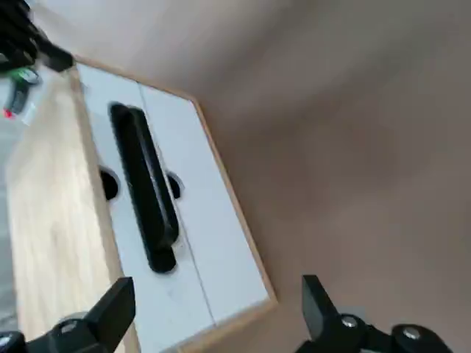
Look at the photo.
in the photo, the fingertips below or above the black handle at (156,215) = below
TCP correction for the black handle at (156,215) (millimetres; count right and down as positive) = [-69, -5]
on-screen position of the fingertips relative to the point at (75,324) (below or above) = above
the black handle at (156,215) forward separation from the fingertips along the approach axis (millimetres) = 120
